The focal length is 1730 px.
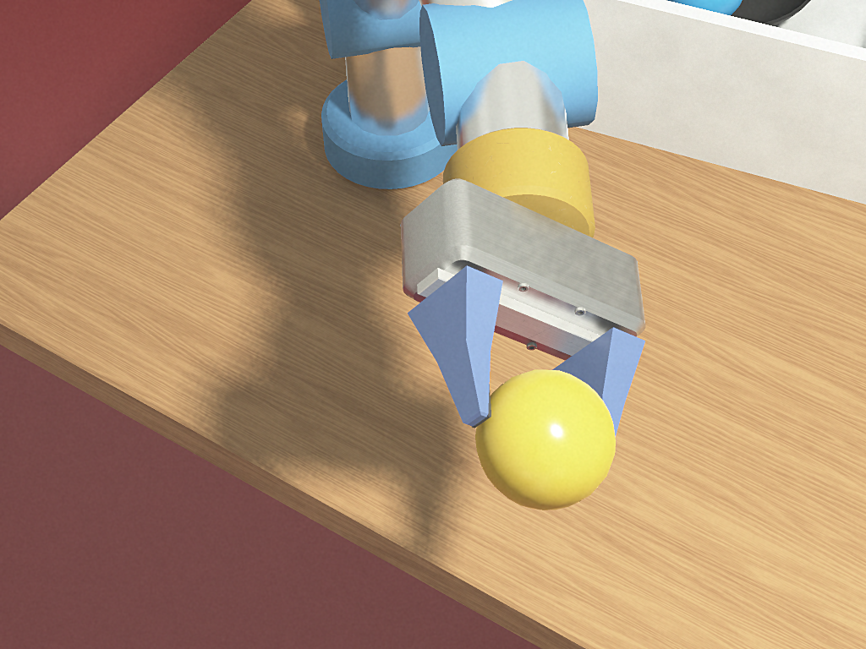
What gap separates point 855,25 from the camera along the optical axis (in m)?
1.29

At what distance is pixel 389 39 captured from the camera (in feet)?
3.62

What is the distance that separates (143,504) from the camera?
2.11 m

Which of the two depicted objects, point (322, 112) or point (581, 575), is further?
point (322, 112)

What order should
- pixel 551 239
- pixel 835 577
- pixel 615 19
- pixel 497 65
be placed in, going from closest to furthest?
pixel 551 239
pixel 497 65
pixel 835 577
pixel 615 19

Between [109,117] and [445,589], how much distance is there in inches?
67.24

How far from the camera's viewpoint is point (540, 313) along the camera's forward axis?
795 millimetres

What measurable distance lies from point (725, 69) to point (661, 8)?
59 millimetres

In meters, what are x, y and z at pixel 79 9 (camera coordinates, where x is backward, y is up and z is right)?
(-2.742, 0.499, -0.561)

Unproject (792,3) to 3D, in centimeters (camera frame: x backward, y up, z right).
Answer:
(-128.5, 23.8, 26.6)

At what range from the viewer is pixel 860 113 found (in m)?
1.12

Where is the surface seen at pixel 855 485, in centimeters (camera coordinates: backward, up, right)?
(-102.0, -9.5, 24.9)

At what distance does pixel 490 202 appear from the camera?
786 mm

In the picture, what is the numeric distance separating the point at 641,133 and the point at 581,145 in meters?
0.04

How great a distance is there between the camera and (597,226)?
1163 mm

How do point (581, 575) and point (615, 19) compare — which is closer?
point (581, 575)

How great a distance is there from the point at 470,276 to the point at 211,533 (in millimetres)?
1385

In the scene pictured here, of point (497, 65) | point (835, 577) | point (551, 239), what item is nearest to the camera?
point (551, 239)

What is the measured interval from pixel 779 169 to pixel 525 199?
16.79 inches

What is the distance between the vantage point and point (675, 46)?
3.737 feet

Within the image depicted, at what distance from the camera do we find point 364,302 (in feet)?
3.69

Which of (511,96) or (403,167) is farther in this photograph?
(403,167)

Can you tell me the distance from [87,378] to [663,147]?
426mm
